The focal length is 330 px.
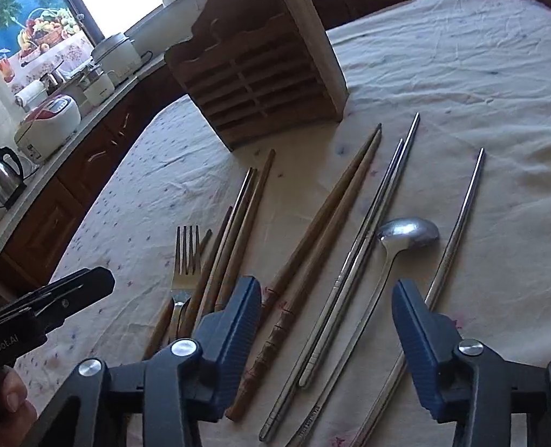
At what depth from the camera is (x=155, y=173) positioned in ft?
1.499

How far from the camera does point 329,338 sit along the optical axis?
165 millimetres

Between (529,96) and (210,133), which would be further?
(210,133)

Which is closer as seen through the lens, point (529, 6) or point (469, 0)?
point (529, 6)

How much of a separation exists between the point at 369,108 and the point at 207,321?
0.865 feet

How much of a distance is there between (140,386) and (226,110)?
30.8cm

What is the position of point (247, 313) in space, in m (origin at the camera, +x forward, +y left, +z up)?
(0.108, 0.010, -0.030)

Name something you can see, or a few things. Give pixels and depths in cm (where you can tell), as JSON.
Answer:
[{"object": "long-handled metal spoon", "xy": [360, 325], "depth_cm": 16.0}, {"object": "kettle", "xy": [7, 169]}]

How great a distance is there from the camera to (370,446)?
118 mm

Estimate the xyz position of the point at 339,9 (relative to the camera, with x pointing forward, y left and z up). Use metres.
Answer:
(1.119, -0.231, 0.856)

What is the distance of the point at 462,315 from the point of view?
135 millimetres

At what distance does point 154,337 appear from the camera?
0.227m

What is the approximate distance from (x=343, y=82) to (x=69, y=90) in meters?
1.965

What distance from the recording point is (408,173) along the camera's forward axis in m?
0.214

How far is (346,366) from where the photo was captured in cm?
15.0

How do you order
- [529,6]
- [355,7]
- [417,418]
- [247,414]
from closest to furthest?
[417,418]
[247,414]
[529,6]
[355,7]

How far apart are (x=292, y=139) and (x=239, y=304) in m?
0.244

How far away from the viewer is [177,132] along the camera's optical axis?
541 mm
